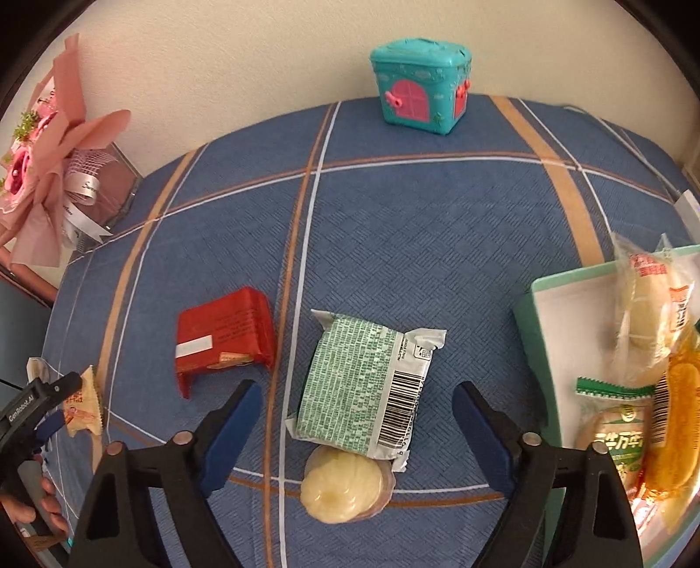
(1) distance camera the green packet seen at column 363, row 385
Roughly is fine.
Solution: 11 cm
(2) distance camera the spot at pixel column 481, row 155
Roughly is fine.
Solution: 18 cm
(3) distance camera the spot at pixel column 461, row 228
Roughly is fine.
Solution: 16 cm
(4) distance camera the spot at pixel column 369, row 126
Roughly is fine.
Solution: 23 cm
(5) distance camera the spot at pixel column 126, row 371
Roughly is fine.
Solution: 18 cm
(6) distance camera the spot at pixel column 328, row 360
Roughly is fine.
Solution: 12 cm
